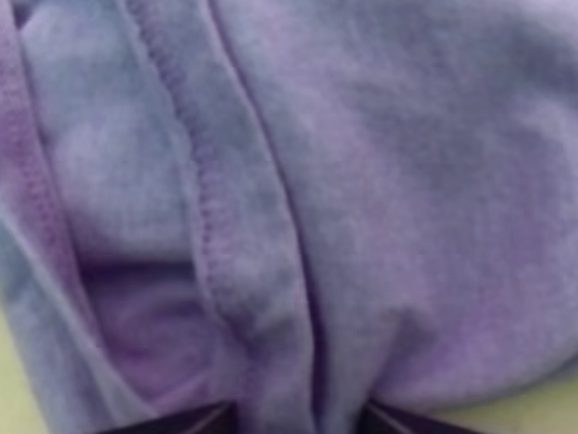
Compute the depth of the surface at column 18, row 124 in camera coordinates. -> 10.3 cm.
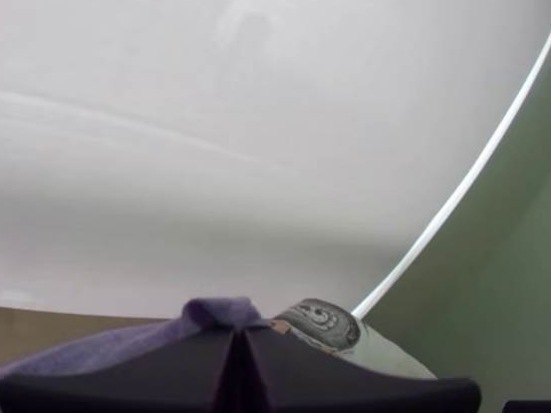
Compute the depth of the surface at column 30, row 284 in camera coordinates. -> 34.5 cm.
